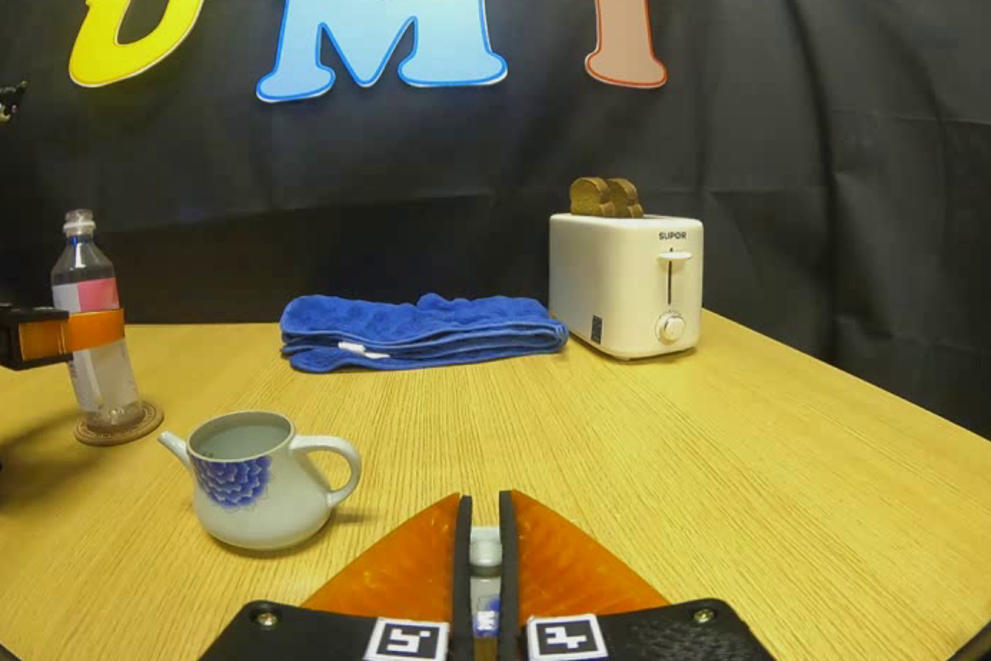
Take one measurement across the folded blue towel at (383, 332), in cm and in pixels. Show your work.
Physical size ≈ 33.7 cm
Opposite edges: (282, 334), (567, 331)
Size in pixels = sqrt((567 - 282)^2 + (334 - 331)^2) = 285 px
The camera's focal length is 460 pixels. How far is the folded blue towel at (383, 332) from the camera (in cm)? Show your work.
Distance = focal length * physical size / size in pixels = 460 * 33.7 / 285 = 54.4 cm
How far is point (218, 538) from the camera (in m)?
0.176
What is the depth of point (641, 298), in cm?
45.6
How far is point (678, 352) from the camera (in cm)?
49.5
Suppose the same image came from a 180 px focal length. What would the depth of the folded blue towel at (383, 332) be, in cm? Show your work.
Distance = focal length * physical size / size in pixels = 180 * 33.7 / 285 = 21.3 cm
